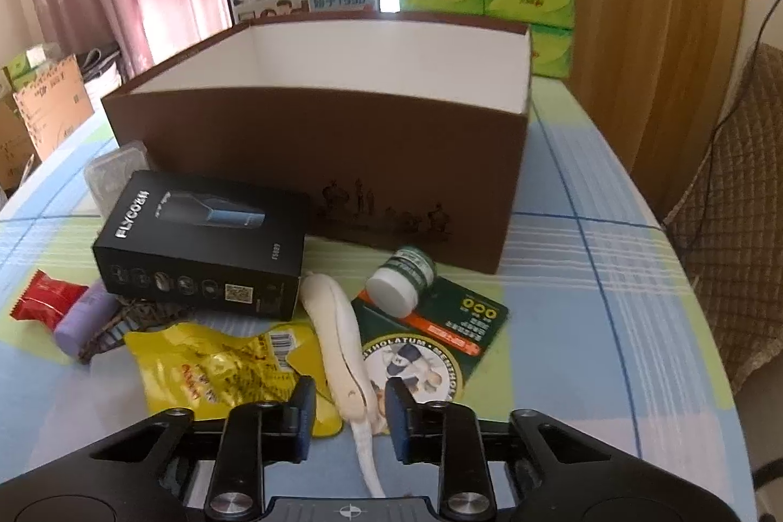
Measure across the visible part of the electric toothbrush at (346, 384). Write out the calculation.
Actual size: about 2.1 cm
Endpoints: (330, 390), (368, 378)
Apparent size = sqrt((368 - 330)^2 + (390 - 378)^2) = 40 px
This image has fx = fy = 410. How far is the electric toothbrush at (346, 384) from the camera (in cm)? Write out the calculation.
Depth = focal length * actual size / apparent size = 410 * 2.1 / 40 = 21.5 cm
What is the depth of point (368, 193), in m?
0.258
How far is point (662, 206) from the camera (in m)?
0.735
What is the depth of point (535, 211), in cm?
30.6
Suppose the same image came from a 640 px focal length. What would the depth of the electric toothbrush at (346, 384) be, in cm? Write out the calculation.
Depth = focal length * actual size / apparent size = 640 * 2.1 / 40 = 33.6 cm
